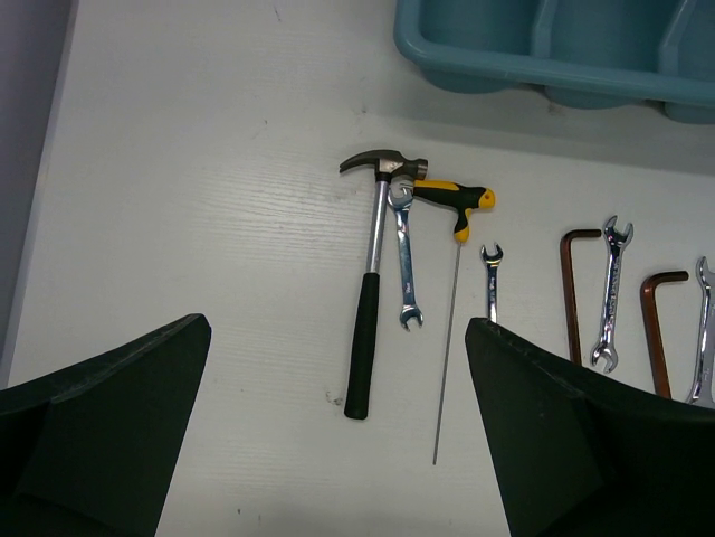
If an object sitting exactly at the photo's centre swapped places with the yellow-black T-handle driver seen at (x=465, y=200), which way would that object move, left or right? -> Right
To move the small wrench seen at (x=493, y=262) farther from the middle of the picture, which way would it have to go, left or right? -> Right
